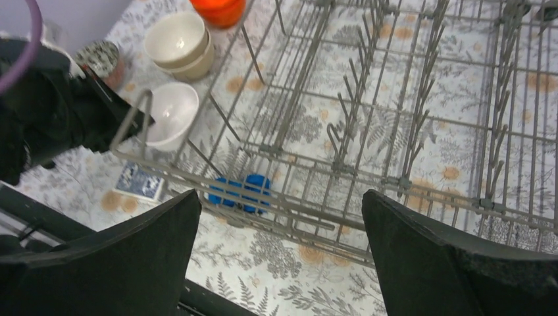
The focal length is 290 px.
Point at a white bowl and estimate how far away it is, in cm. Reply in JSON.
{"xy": [175, 106], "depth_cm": 45.9}
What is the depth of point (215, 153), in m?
0.492
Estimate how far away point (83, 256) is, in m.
0.066
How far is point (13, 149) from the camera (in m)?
0.260
